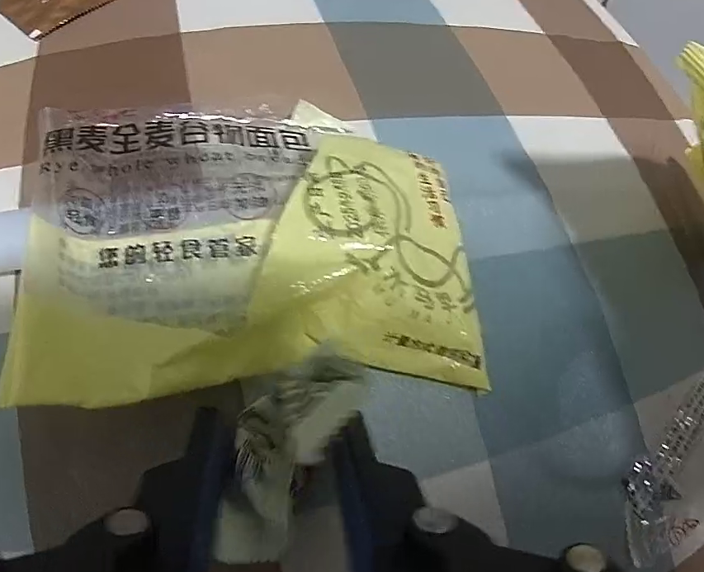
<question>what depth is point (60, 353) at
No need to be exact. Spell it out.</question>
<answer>nine centimetres</answer>
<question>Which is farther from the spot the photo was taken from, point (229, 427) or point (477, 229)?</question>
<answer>point (477, 229)</answer>
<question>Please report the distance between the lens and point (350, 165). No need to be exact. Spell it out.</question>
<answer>fourteen centimetres</answer>
